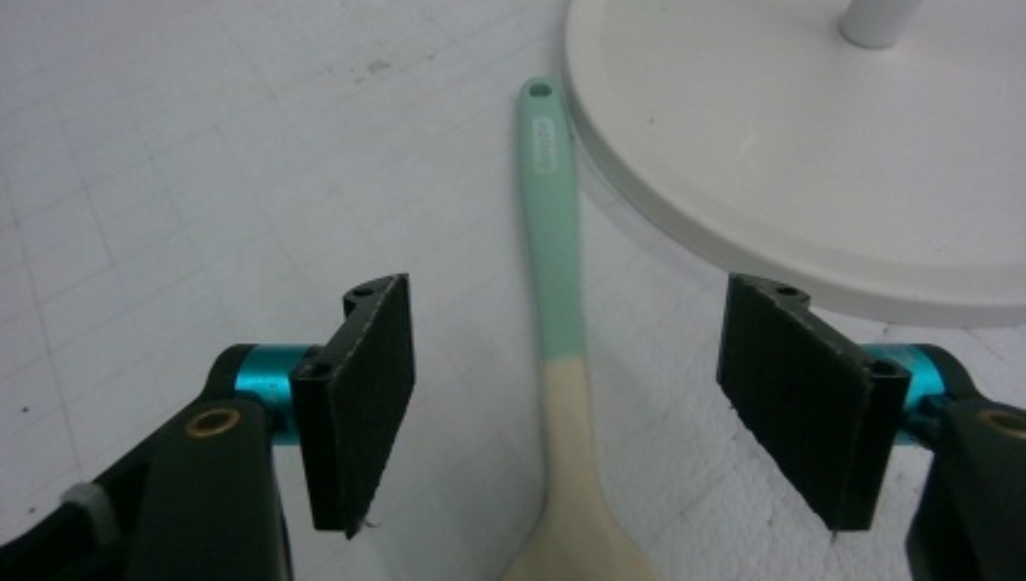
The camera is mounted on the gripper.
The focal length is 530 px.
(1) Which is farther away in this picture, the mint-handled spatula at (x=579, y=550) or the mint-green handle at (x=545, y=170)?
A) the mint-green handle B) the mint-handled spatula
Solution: A
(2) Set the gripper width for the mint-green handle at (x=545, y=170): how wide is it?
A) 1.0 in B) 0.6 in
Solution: B
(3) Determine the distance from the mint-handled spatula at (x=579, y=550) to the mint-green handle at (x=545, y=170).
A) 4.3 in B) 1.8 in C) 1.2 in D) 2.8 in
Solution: A
